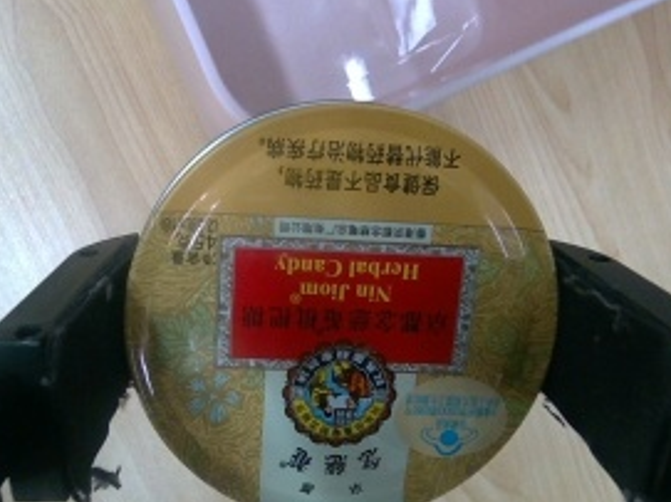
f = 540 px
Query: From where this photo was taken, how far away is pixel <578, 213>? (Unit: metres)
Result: Pixel <578, 213> is at a depth of 0.298m.
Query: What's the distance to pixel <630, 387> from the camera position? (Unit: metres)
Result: The distance between the lens and pixel <630, 387> is 0.078m.
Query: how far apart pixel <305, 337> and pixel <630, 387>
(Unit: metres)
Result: The distance from pixel <305, 337> to pixel <630, 387> is 0.045m.
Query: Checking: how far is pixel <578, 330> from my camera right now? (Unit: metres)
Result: The distance between the camera and pixel <578, 330> comes out to 0.088m.
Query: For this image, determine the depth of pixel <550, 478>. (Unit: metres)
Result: Pixel <550, 478> sits 0.315m from the camera.
